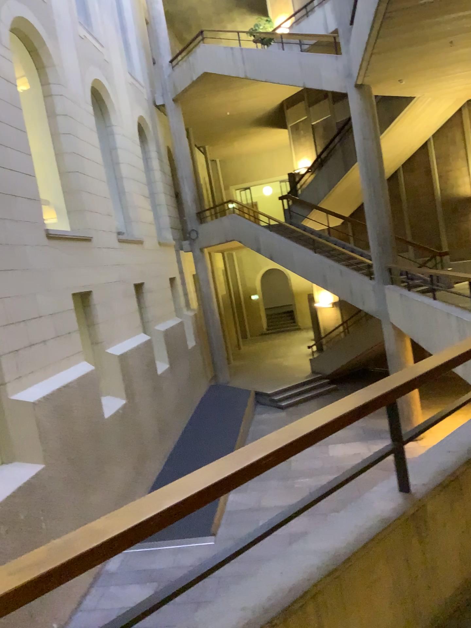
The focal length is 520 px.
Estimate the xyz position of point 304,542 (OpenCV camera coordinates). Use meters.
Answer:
(0.24, 0.82, 1.81)

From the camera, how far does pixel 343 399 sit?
6.03 feet

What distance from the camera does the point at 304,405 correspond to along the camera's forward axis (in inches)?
74.6

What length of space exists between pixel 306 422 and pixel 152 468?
20.7 inches

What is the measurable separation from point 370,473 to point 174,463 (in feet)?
2.96

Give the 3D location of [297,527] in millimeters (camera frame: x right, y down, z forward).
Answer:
(222, 782, 1851)

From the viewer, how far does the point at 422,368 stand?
6.94 feet

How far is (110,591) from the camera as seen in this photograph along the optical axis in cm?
129

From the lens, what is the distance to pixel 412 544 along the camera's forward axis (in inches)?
76.7

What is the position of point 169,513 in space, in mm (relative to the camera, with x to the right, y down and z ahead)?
(-162, 513, 1301)

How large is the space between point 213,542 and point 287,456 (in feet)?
1.07

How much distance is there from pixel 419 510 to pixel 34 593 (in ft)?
4.78

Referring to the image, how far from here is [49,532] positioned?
4.00ft

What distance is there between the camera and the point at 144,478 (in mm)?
1424

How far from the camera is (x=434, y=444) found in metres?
2.39

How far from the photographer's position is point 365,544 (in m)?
1.79
